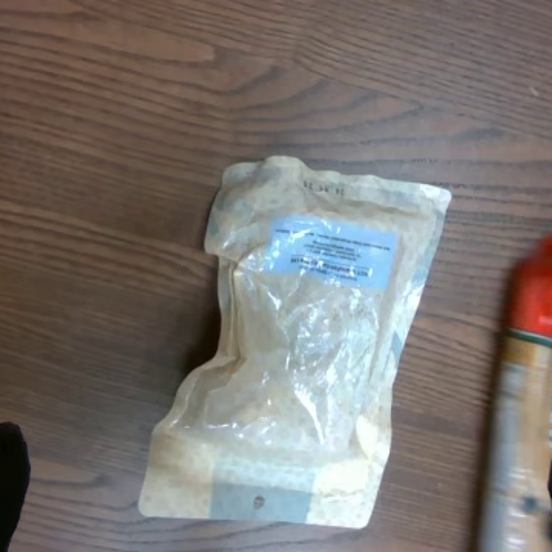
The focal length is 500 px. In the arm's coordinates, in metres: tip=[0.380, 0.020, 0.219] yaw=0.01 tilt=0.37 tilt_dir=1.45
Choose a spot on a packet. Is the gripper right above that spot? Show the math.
Packet: at (270, 442)
Going straight down, the gripper lands at: (263, 305)
Gap right in the image ~ 0.005 m
Gap up in the image ~ -0.081 m
Image right, in the arm's axes = (cos(yaw), sin(yaw)) = (cos(0.01), sin(0.01)) = (1.000, 0.010)
Image up, in the arm's axes = (-sin(yaw), cos(yaw)) = (-0.010, 1.000)
Move = gap right * image right + gap up * image up = 0.005 * (1.000, 0.010) + (-0.081) * (-0.010, 1.000) = (0.006, -0.081) m
Target = tip + move = (0.380, 0.020) + (0.006, -0.081) = (0.386, -0.061) m
Distance to move = sqrt(0.006**2 + (-0.081)**2) = 0.081 m
Lined up (within 0.02 m)? 0.081 >= 0.02, so no
